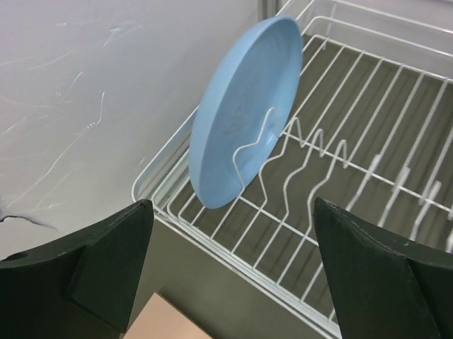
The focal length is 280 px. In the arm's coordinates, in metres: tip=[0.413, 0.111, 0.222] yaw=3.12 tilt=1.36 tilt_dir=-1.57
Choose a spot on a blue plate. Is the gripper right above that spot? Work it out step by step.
Blue plate: pixel (255, 79)
Going straight down, the gripper lands at: (246, 265)
Error right in the picture ~ 0.018 m
Error up in the picture ~ 0.151 m
Picture right, in the arm's axes = (cos(yaw), sin(yaw)) = (cos(3.12), sin(3.12)) = (-1.000, 0.022)
Picture up, in the arm's axes = (-sin(yaw), cos(yaw)) = (-0.022, -1.000)
Move = error right * picture right + error up * picture up = 0.018 * (-1.000, 0.022) + 0.151 * (-0.022, -1.000) = (-0.021, -0.151) m
New position = tip + move = (0.413, 0.111) + (-0.021, -0.151) = (0.392, -0.040) m
Length of the move = sqrt((-0.021)**2 + (-0.151)**2) = 0.152 m
Lined up (within 0.02 m)? 0.152 >= 0.02, so no
